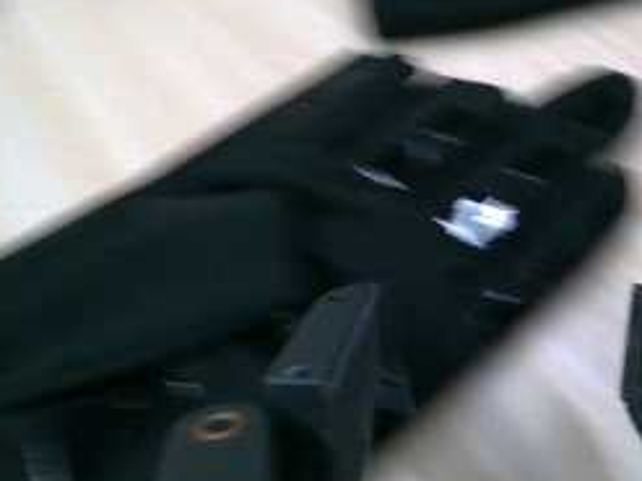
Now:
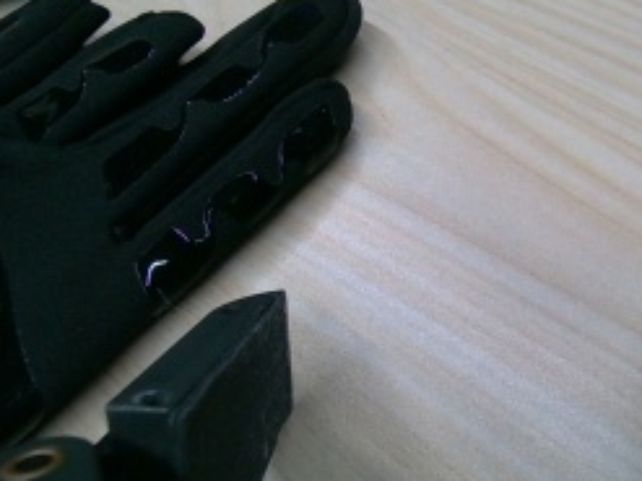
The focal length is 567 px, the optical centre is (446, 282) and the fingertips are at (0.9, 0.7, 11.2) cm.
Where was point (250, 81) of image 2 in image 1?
[551, 158]
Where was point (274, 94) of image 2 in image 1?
[568, 171]
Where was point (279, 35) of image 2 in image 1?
[575, 118]
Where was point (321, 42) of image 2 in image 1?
[610, 129]
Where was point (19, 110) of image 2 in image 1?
[358, 154]
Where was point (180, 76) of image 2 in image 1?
[493, 146]
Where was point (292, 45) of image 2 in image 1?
[585, 129]
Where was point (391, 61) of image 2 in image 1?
out of view
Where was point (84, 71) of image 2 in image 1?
[411, 127]
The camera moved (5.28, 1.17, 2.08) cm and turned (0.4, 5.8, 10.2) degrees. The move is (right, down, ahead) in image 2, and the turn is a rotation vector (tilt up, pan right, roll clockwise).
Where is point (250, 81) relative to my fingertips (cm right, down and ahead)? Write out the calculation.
In image 1: (551, 158)
Lens distortion: small
With the camera's turn undone = (551, 158) rotated by (-0.4, -5.8, -10.2) degrees = (470, 152)
Parallax in x = 470 - 250 = 220 px
Pixels from centre = 470 - 446 = 24 px
Depth = (focal length · move right - pixels from centre · move ahead) / parallax = (567 · 5.28 - 24 · 2.08) / 220 = (2993.76 - 49.92) / 220 = 2943.84 / 220 = 13.4 cm
Right of the camera = (x - centre x) · depth / focal length = (250 - 446) · 13.4 / 567 = -4.6 cm
Down from the camera = (y - centre y) · depth / focal length = (81 - 282) · 13.4 / 567 = -4.8 cm
Offset = (right, down, depth) - fingertips = (-4.6, -4.8, 13.4) - (0.9, 0.7, 11.2) = (-5.5, -5.5, 2.2) cm
Would closing now pinch that exact spot? no
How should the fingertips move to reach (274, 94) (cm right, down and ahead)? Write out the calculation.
In image 1: (568, 171)
Lens distortion: small
With the camera's turn undone = (568, 171) rotated by (-0.4, -5.8, -10.2) degrees = (488, 162)
Parallax in x = 488 - 274 = 214 px
Pixels from centre = 488 - 446 = 42 px
Depth = (focal length · move right - pixels from centre · move ahead) / parallax = (567 · 5.28 - 42 · 2.08) / 214 = (2993.76 - 87.36) / 214 = 2906.4 / 214 = 13.6 cm
Right of the camera = (x - centre x) · depth / focal length = (274 - 446) · 13.6 / 567 = -4.1 cm
Down from the camera = (y - centre y) · depth / focal length = (94 - 282) · 13.6 / 567 = -4.5 cm
Offset = (right, down, depth) - fingertips = (-4.1, -4.5, 13.6) - (0.9, 0.7, 11.2) = (-5.0, -5.2, 2.4) cm
Would closing now pinch that exact spot? no
